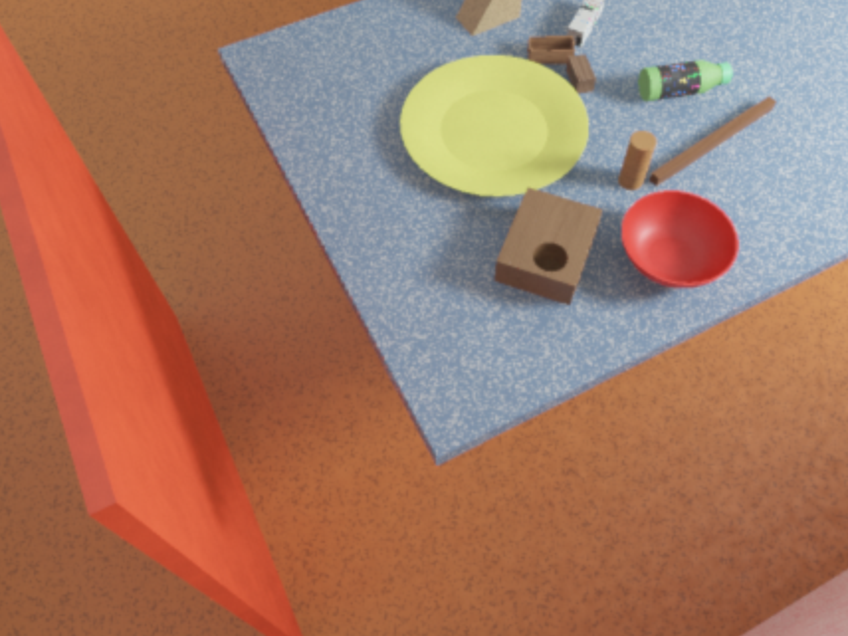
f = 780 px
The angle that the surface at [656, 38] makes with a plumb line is 90°.
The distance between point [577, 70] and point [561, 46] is 3.0 inches.
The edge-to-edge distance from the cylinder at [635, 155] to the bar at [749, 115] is 0.4 inches.
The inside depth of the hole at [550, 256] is 1.5 inches.
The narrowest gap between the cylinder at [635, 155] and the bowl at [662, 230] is 1.7 inches.
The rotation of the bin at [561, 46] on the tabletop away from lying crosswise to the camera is 1°.
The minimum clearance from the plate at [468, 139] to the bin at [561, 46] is 0.5 inches.
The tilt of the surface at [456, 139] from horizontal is 0°.
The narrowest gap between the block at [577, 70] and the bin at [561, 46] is 0.5 inches.
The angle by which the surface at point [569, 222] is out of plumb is 90°.
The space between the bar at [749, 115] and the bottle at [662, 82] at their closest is 2.0 inches.
